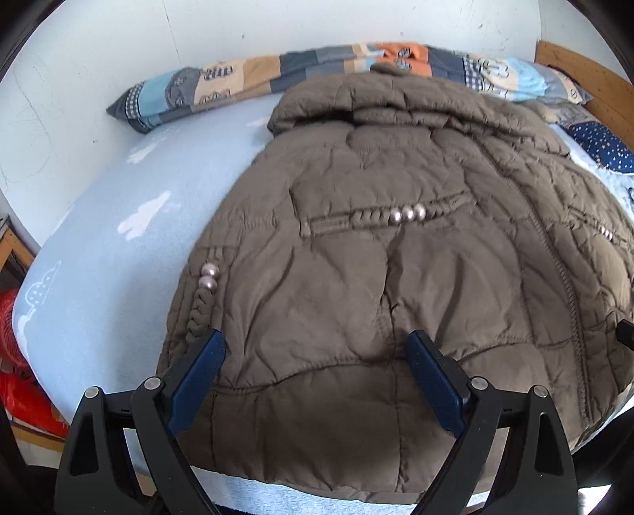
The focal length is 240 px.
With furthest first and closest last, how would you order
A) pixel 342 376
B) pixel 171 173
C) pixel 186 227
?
pixel 171 173 > pixel 186 227 > pixel 342 376

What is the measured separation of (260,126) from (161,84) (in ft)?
1.762

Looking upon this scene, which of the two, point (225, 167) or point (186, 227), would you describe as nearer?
point (186, 227)

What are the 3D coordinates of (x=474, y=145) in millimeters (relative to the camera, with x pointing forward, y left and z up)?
(211, -182, 137)

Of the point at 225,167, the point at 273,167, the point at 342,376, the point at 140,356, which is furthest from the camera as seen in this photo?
the point at 225,167

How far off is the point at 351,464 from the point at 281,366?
5.3 cm

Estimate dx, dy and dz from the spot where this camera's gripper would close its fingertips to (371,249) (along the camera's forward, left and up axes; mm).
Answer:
(3, -31, 43)

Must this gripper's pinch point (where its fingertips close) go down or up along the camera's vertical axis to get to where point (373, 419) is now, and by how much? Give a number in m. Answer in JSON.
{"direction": "down", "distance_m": 0.028}

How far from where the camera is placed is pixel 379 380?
0.313ft

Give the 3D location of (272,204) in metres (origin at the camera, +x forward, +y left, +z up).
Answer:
(0.169, 0.031, 0.043)

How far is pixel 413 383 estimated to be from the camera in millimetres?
92

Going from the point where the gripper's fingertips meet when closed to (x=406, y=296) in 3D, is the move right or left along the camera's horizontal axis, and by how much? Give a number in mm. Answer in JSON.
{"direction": "right", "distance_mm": 45}

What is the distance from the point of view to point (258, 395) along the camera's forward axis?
0.314 feet

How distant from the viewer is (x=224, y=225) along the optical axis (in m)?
0.161

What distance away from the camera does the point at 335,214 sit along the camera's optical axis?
150 millimetres

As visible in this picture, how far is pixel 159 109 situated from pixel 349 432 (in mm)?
939

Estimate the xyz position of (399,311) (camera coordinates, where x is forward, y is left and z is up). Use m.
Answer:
(0.112, -0.041, -0.023)

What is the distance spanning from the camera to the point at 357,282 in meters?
0.120

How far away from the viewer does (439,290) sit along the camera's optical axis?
11.3 cm

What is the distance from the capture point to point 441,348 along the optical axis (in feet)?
0.323

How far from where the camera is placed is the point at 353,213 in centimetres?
14.9

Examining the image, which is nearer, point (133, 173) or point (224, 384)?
point (224, 384)

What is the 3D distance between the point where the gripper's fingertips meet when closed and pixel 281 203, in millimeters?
90

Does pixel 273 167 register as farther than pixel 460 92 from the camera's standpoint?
No

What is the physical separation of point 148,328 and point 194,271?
0.270ft

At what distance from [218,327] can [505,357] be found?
0.146m

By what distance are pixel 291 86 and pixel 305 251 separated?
0.697m
